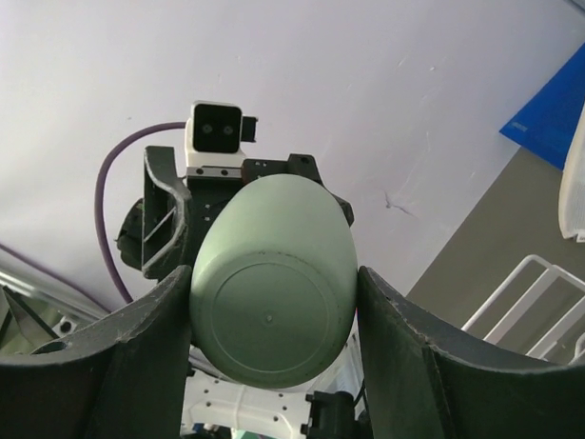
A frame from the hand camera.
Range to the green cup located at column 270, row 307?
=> 117 mm.
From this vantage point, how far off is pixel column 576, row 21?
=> 652 mm.
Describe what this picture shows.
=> A gripper's dark fingers hold a rounded pale object with its flat base facing the camera, with a robot arm, a pale wall and a white rack in the background.
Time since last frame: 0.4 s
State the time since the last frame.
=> 0.4 s
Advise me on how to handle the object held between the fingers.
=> Keep a steady, gentle grip on its sides so it doesn't slip or get crushed.
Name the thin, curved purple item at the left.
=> A cable
